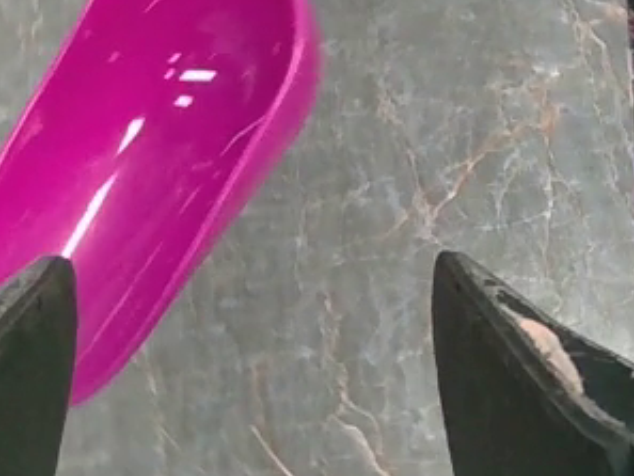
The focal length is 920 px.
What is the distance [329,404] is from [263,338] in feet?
0.142

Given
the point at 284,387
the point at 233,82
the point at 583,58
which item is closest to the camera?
the point at 233,82

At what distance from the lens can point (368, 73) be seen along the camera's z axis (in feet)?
1.576

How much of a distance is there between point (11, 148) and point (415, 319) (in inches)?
10.01

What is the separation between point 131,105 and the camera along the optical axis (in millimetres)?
222

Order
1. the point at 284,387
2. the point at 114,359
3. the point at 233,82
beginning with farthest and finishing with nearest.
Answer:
the point at 284,387 → the point at 233,82 → the point at 114,359

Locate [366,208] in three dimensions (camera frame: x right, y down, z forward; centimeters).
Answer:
(2.3, -1.5, 45.2)

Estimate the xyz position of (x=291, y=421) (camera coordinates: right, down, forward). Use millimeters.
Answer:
(-12, 81, 419)

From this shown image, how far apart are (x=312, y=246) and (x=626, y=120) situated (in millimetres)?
164

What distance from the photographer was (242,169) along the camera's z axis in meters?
0.194

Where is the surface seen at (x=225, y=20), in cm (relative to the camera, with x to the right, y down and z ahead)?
(-2.3, -5.3, 22.1)

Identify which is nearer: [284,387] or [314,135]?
[284,387]

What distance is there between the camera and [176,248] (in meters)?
0.205

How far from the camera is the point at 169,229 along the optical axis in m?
0.208

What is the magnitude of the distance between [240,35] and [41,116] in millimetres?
51

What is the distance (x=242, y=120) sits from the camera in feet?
0.712

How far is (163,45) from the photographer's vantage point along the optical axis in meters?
0.224

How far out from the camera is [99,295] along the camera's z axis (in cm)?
20.6

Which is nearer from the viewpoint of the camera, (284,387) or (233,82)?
(233,82)

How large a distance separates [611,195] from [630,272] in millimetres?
38

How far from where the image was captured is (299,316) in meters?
0.436

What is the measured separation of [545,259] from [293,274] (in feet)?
0.383
